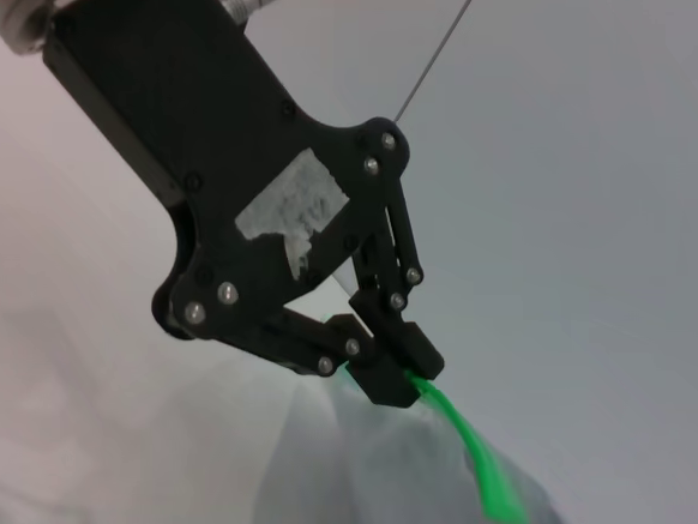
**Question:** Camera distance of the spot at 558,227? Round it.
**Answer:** 48 centimetres

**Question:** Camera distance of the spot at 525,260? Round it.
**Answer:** 50 centimetres

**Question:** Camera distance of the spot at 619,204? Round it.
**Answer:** 45 centimetres

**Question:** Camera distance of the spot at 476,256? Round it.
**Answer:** 53 centimetres

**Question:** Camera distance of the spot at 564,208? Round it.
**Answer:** 48 centimetres

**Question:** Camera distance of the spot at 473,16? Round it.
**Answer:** 52 centimetres

